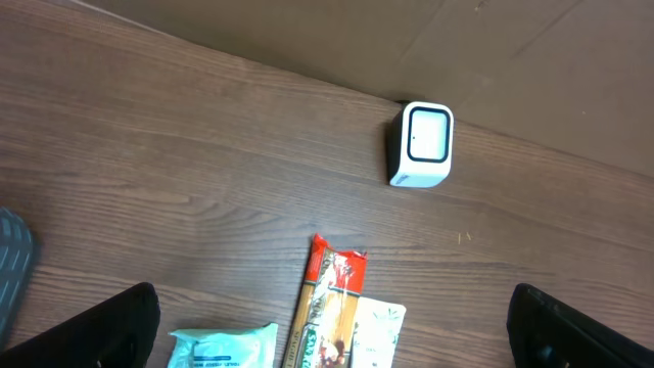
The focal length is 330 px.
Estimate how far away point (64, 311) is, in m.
0.401
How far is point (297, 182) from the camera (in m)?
0.525
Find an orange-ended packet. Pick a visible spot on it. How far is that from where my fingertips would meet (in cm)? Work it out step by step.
Where the fingertips would meet: pixel (325, 302), depth ~ 9.5 cm
Orange-ended packet: pixel (319, 347), depth ~ 43.0 cm
Forward = object depth - fingertip depth = 43.0 - 9.5 = 33.5 cm
Right of the fingertips ~ -1.1 cm
Down from the fingertips ~ 17.7 cm
Distance = sqrt(forward**2 + right**2 + down**2) = sqrt(33.5**2 + (-1.1)**2 + 17.7**2) = 37.9 cm
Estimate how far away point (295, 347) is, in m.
0.442
